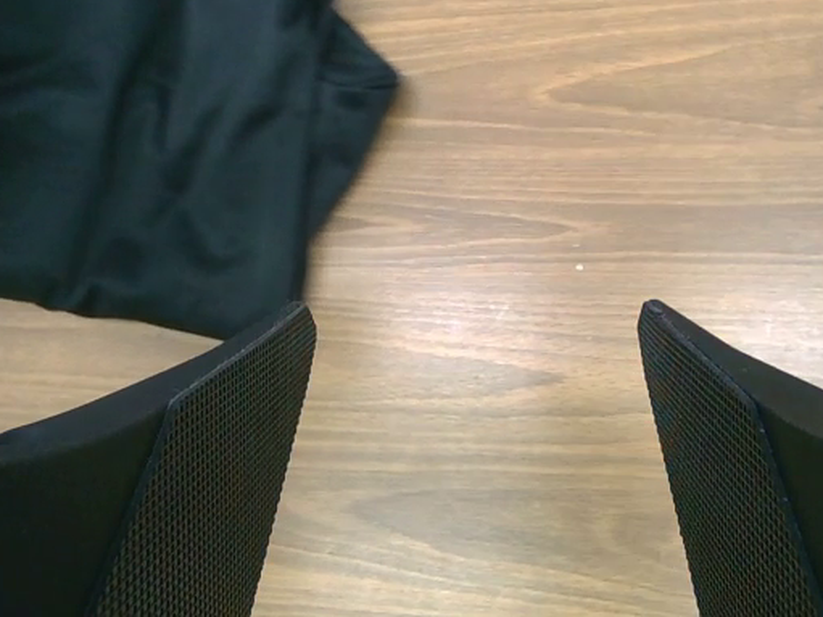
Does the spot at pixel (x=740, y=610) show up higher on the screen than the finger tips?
nope
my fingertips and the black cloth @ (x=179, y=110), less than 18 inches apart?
yep
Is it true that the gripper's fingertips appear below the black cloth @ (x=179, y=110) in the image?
yep
